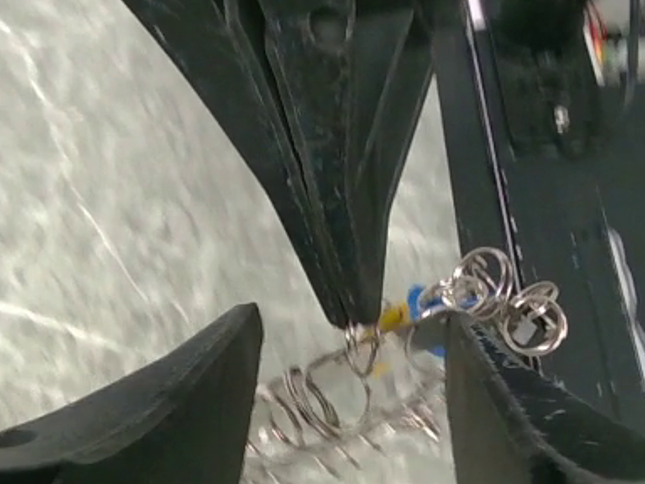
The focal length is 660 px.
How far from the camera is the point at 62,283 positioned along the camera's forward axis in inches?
18.23

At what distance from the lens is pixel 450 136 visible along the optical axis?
47.3cm

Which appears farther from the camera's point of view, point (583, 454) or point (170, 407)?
point (170, 407)

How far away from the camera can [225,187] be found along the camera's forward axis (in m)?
0.478

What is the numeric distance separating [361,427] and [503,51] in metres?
0.290

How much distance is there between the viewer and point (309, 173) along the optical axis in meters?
0.143

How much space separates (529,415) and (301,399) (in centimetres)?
33.5

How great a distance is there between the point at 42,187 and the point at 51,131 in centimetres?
4.8

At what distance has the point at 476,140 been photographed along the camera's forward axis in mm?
470

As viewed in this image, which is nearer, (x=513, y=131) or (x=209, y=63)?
(x=209, y=63)

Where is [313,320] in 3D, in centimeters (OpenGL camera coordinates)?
(-0.5, -5.1, -42.8)

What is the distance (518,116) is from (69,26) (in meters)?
0.374

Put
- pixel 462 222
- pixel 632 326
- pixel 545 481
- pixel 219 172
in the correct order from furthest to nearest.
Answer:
pixel 219 172 → pixel 462 222 → pixel 632 326 → pixel 545 481

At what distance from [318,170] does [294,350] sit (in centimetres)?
29.3

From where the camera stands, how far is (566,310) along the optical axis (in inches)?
15.96

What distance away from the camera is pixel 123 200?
19.07 inches

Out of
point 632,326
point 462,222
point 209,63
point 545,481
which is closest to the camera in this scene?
point 545,481

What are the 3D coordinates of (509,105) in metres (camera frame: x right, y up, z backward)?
(0.135, 0.098, -0.463)

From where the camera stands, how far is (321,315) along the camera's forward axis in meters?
0.429

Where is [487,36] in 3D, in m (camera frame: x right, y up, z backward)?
(0.127, 0.158, -0.496)

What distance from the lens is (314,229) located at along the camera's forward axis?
151mm

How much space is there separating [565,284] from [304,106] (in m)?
0.326
